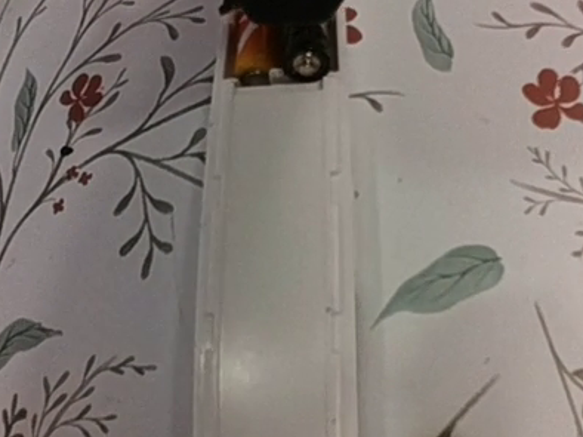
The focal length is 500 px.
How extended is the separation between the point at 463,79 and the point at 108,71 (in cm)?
10.0

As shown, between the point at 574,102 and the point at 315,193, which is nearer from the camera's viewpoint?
the point at 315,193

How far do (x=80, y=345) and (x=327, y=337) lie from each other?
6.6 centimetres

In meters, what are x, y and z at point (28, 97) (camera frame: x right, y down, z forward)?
(-0.083, -0.038, 0.141)

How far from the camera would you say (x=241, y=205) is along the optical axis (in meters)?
0.094

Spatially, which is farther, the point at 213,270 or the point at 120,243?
the point at 120,243

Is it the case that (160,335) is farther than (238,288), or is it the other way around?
(160,335)

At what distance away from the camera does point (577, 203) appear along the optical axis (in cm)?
10.7

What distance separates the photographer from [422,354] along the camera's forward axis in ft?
0.336

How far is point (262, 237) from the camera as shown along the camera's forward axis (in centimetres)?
9.2

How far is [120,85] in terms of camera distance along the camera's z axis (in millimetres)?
136

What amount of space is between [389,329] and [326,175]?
0.037 metres

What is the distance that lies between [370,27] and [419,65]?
1.8cm

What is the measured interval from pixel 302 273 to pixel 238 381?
2.2cm

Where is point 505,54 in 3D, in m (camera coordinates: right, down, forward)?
(0.057, -0.044, 0.122)

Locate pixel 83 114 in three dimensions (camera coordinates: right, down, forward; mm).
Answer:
(-60, -29, 135)

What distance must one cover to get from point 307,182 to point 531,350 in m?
0.061

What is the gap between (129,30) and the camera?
142 mm

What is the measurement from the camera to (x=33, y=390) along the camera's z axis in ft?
0.369

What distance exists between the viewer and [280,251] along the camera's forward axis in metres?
0.091

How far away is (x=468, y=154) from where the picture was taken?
115 millimetres
